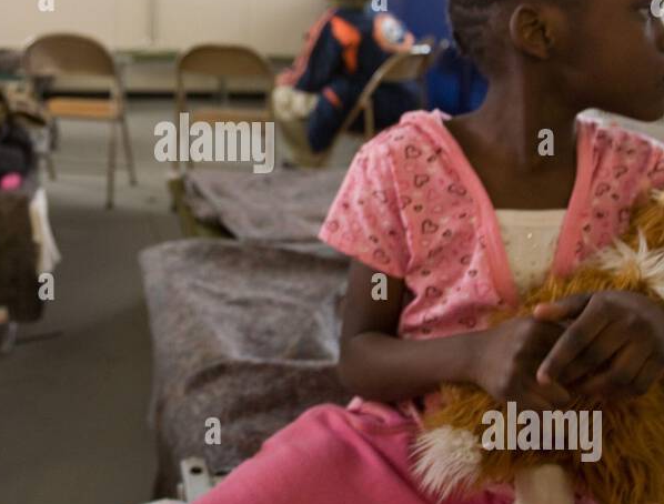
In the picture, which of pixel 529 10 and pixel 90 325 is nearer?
pixel 529 10

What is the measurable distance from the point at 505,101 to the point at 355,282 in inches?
9.1

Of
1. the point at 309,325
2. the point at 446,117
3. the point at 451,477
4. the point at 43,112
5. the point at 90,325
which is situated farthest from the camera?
the point at 43,112

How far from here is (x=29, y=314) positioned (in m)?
2.09

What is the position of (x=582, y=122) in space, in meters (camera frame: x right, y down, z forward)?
(0.25, -0.13, 0.89)

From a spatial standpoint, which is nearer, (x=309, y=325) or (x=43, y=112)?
(x=309, y=325)

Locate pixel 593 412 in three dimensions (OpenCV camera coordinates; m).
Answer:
(0.22, 0.13, 0.76)

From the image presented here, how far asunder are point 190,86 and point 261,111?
1.29 m

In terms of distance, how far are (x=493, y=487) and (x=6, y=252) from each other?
1594mm

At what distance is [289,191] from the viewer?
7.65 ft

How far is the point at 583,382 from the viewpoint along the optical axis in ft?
2.28

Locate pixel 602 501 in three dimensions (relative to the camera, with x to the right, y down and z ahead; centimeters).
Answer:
(23, 21, 77)

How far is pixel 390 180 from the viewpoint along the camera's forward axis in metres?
0.83

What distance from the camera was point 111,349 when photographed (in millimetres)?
2203

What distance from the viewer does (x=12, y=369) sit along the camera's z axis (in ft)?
6.76

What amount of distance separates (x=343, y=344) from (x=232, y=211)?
4.34 ft

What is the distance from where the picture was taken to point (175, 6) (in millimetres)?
6272

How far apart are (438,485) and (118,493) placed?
1.01m

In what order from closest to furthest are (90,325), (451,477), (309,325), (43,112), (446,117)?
(451,477)
(446,117)
(309,325)
(90,325)
(43,112)

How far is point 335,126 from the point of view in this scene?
123 inches

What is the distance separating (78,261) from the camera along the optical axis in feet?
9.51

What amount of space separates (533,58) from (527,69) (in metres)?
0.01

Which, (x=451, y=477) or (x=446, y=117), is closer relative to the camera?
(x=451, y=477)
